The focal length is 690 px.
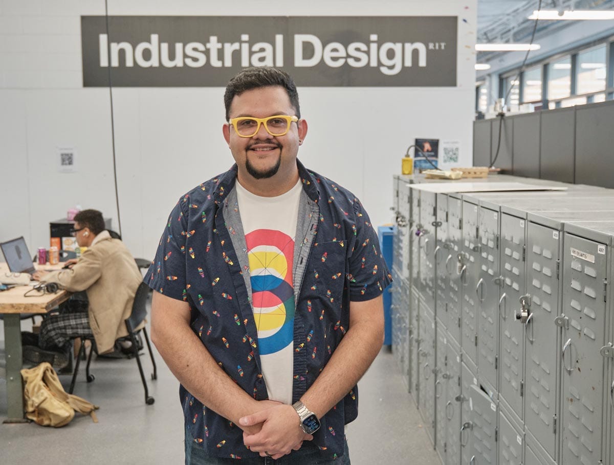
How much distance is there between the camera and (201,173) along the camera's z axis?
7.39m

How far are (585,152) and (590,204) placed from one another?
1259mm

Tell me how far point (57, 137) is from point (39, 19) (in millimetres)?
1220

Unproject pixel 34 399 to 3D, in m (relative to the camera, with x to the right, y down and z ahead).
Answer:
(-1.62, 1.00, 4.09)

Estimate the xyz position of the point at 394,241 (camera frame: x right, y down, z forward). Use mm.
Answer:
(658, 71, 5148)

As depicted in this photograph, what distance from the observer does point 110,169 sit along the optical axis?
732cm

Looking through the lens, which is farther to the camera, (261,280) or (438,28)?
(438,28)

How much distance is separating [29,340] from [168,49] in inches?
145

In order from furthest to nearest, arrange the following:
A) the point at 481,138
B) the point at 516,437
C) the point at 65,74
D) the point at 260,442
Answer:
the point at 65,74, the point at 481,138, the point at 516,437, the point at 260,442

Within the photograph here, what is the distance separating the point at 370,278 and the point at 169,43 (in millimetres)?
5995

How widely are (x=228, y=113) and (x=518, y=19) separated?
1176 centimetres

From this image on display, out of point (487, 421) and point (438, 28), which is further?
point (438, 28)

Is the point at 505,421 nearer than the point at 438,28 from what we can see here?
Yes

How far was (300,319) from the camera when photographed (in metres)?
1.71

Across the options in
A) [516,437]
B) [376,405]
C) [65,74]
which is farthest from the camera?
[65,74]

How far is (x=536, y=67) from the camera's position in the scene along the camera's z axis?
1442 cm

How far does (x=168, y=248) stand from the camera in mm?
1729

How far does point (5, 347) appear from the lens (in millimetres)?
4121

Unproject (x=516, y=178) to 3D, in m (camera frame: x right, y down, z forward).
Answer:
(1.35, -0.35, 4.45)

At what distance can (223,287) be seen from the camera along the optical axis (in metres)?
1.69

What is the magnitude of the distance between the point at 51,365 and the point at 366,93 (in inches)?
170

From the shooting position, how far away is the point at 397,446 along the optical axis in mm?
3760

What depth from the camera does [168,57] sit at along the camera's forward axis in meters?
7.20
